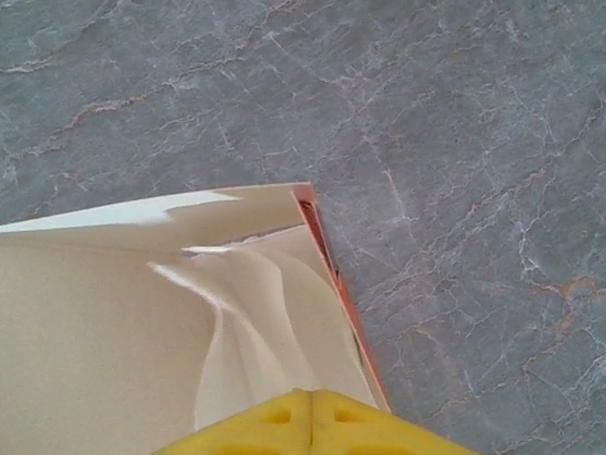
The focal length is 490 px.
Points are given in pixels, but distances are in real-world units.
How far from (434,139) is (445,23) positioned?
0.179 feet

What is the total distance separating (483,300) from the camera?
20.9 centimetres

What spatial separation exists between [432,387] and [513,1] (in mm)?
178

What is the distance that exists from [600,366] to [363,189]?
130 mm

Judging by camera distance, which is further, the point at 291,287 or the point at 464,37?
the point at 464,37

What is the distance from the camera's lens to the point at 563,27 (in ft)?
0.74

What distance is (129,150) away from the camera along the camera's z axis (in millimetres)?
204

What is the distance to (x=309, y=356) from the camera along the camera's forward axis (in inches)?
7.42

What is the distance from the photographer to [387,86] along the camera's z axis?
0.21m

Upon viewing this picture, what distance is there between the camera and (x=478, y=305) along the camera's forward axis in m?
0.21

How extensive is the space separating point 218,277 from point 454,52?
0.14 metres

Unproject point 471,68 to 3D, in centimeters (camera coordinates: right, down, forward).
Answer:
(7.6, -7.1, 21.9)

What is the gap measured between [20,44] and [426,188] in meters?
0.18

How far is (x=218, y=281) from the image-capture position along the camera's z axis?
0.628ft

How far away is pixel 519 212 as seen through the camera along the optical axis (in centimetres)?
21.4

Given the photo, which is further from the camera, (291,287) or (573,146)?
(573,146)

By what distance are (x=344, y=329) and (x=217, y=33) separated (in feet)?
0.44

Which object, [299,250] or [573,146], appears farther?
[573,146]

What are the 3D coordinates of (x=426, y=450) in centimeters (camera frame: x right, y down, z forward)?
(1.7, 3.1, 6.8)

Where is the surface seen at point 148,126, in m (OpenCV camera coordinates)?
(-0.064, -0.042, 0.205)

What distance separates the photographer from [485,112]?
21.8cm
